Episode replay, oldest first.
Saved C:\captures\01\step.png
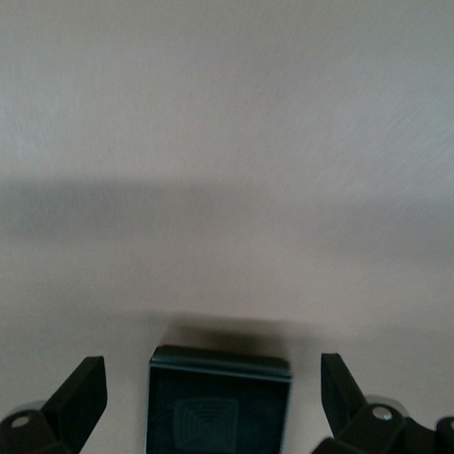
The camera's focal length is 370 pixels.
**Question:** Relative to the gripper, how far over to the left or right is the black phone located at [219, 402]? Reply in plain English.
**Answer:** It comes to 0.2 centimetres right.

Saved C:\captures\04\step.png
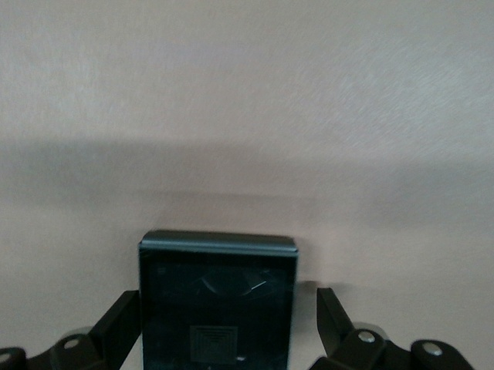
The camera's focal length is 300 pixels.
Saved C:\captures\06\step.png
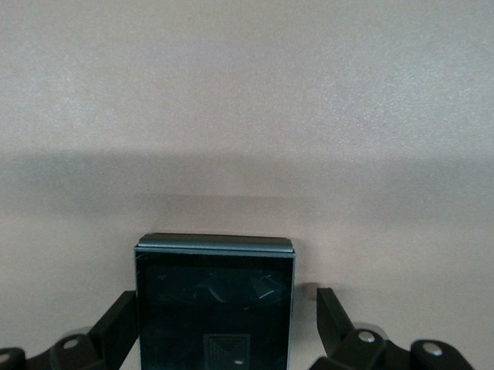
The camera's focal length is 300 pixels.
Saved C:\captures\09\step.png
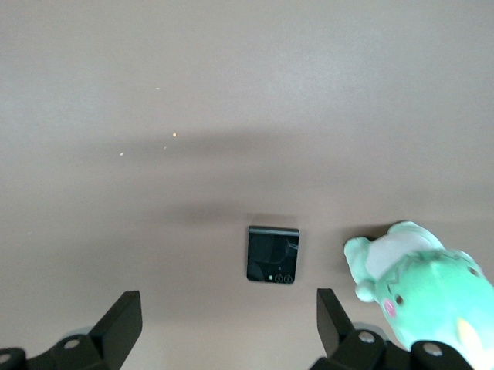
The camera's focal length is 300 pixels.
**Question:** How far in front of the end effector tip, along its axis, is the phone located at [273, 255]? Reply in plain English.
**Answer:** About 25.5 centimetres along the axis.

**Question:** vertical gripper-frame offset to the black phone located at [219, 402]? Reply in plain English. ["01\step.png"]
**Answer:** Jog 2.8 centimetres down.

